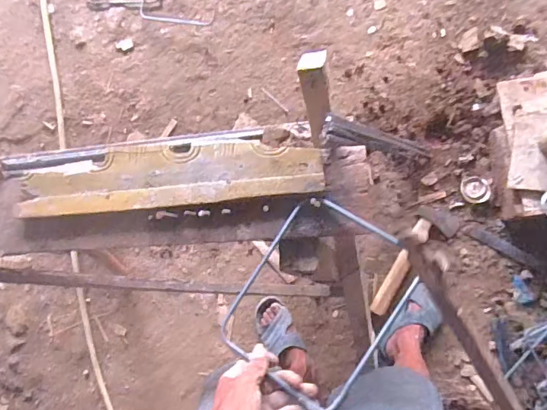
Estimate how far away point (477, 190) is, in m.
1.23
